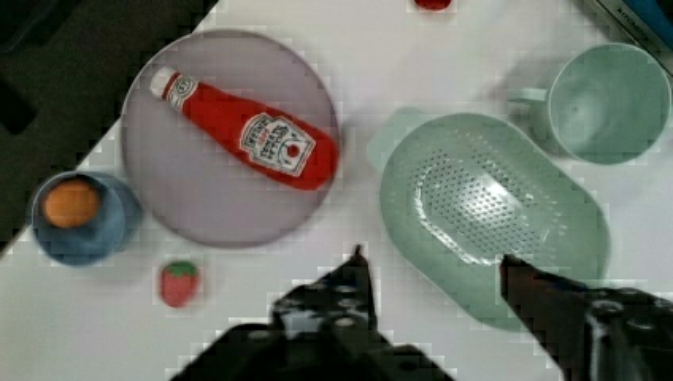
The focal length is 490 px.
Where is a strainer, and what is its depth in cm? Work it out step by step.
Pixel: (483, 202)
Endpoints: (426, 274), (539, 151)
Apparent size = √((539 − 426)² + (274 − 151)²) = 167 px
Real size ≈ 17.2 cm
Depth = focal length × real size / apparent size = 490 × 17.2 / 167 = 50.5 cm
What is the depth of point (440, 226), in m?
0.54
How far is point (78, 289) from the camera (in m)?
0.55
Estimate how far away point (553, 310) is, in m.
0.14
